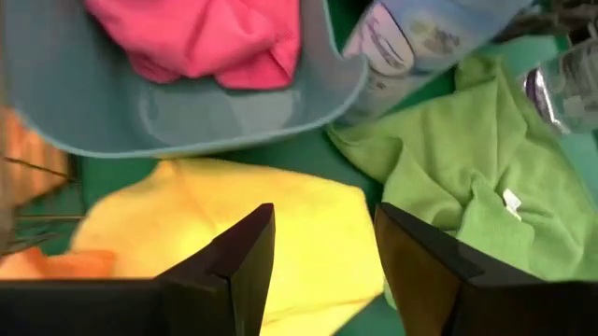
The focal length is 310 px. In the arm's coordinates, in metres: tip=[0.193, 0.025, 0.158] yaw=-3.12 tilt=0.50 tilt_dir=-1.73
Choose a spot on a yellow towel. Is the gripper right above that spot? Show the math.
Yellow towel: at (313, 229)
Going straight down, the gripper lands at: (295, 215)
Offset right in the picture ~ 0.015 m
Offset up in the picture ~ -0.010 m
Picture right, in the arm's axes = (cos(yaw), sin(yaw)) = (cos(-3.12), sin(-3.12)) = (-1.000, -0.022)
Picture up, in the arm's axes = (-sin(yaw), cos(yaw)) = (0.022, -1.000)
Move = offset right * picture right + offset up * picture up = 0.015 * (-1.000, -0.022) + (-0.010) * (0.022, -1.000) = (-0.015, 0.010) m
New position = tip + move = (0.193, 0.025) + (-0.015, 0.010) = (0.178, 0.035) m
Distance to move = sqrt((-0.015)**2 + 0.010**2) = 0.018 m
Lined up (within 0.02 m)? 0.018 < 0.02, so yes
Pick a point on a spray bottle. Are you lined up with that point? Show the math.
Spray bottle: at (420, 42)
Going straight down, the gripper lands at: (295, 215)
Offset right in the picture ~ 0.053 m
Offset up in the picture ~ 0.086 m
Picture right, in the arm's axes = (cos(yaw), sin(yaw)) = (cos(-3.12), sin(-3.12)) = (-1.000, -0.022)
Picture up, in the arm's axes = (-sin(yaw), cos(yaw)) = (0.022, -1.000)
Move = offset right * picture right + offset up * picture up = 0.053 * (-1.000, -0.022) + 0.086 * (0.022, -1.000) = (-0.051, -0.087) m
New position = tip + move = (0.193, 0.025) + (-0.051, -0.087) = (0.142, -0.062) m
Distance to move = sqrt((-0.051)**2 + (-0.087)**2) = 0.101 m
Lined up (within 0.02 m)? 0.101 >= 0.02, so no
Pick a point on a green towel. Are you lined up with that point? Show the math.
Green towel: at (467, 177)
Going straight down, the gripper lands at: (295, 215)
Offset right in the picture ~ 0.171 m
Offset up in the picture ~ 0.035 m
Picture right, in the arm's axes = (cos(yaw), sin(yaw)) = (cos(-3.12), sin(-3.12)) = (-1.000, -0.022)
Picture up, in the arm's axes = (-sin(yaw), cos(yaw)) = (0.022, -1.000)
Move = offset right * picture right + offset up * picture up = 0.171 * (-1.000, -0.022) + 0.035 * (0.022, -1.000) = (-0.170, -0.039) m
New position = tip + move = (0.193, 0.025) + (-0.170, -0.039) = (0.023, -0.014) m
Distance to move = sqrt((-0.170)**2 + (-0.039)**2) = 0.174 m
Lined up (within 0.02 m)? 0.174 >= 0.02, so no
